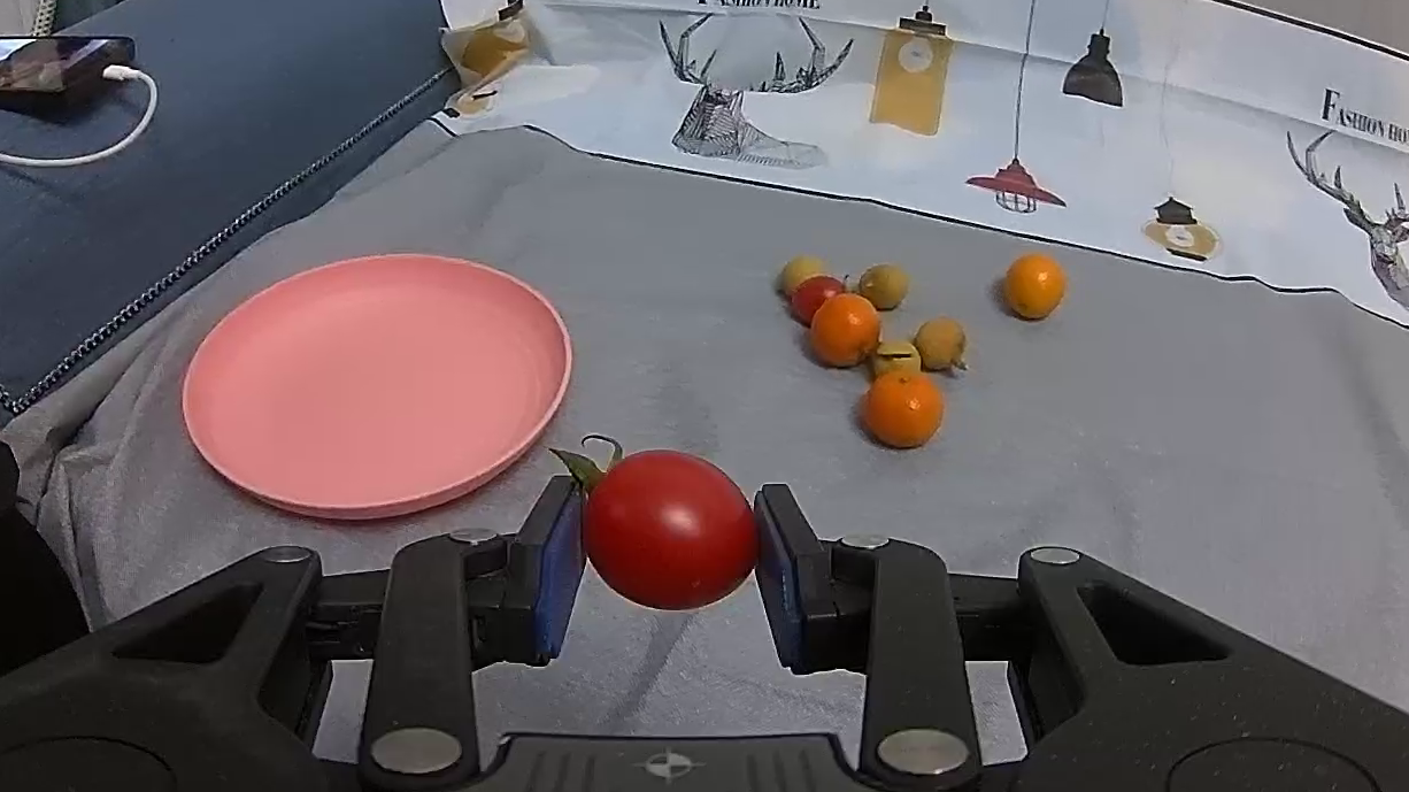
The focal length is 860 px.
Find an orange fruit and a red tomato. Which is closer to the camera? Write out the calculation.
Orange fruit: pixel (900, 409), depth ≈ 39.8 cm
Red tomato: pixel (670, 533), depth ≈ 12.6 cm
Depths: 12.6 < 39.8
Closer: red tomato
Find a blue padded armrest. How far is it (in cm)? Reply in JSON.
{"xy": [293, 61], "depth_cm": 53.2}
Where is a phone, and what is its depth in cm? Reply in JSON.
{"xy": [51, 71], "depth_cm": 36.3}
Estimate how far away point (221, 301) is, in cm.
44.5
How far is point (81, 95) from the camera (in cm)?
36.2
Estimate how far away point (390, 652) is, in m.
0.071
